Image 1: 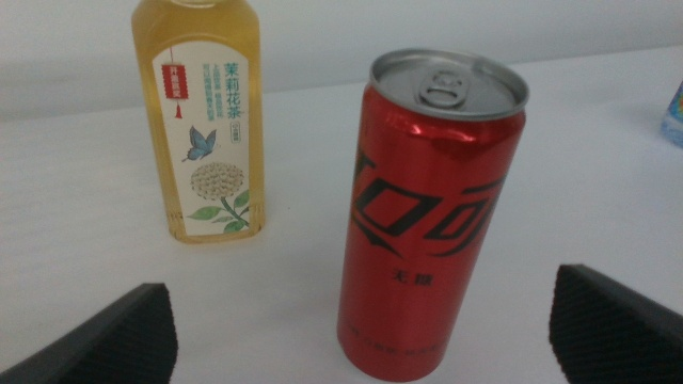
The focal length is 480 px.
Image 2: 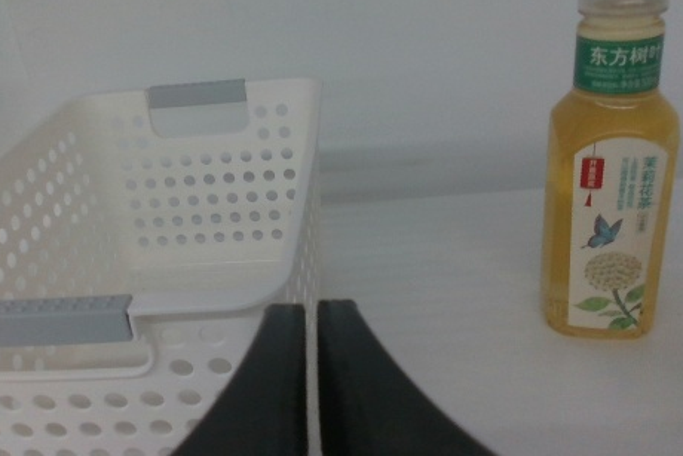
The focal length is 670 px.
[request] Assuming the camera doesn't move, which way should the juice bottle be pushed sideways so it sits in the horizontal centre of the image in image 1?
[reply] right
